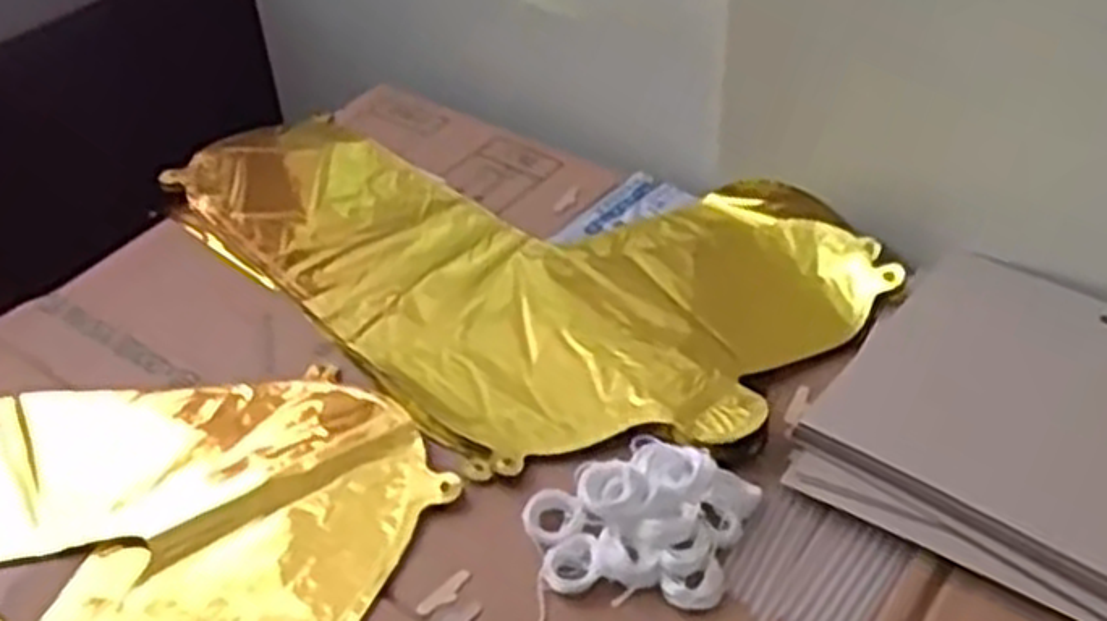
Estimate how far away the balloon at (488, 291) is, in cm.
66.8
